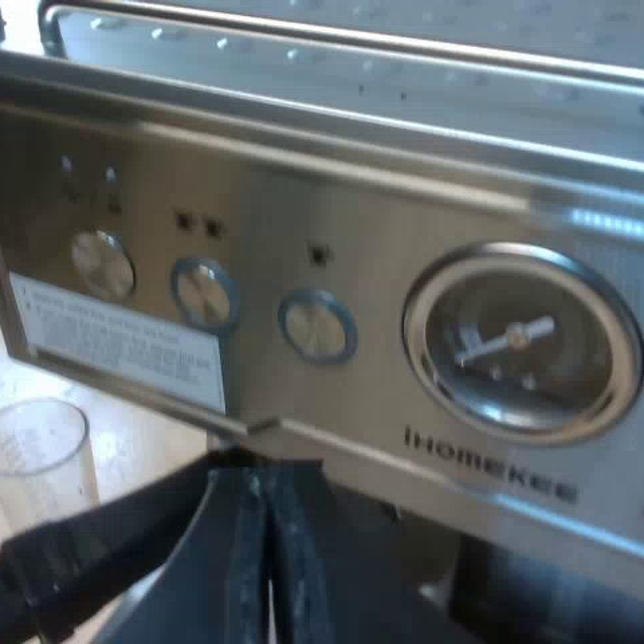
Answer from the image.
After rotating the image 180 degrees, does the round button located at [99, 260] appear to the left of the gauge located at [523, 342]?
no
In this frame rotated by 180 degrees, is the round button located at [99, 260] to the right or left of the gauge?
right
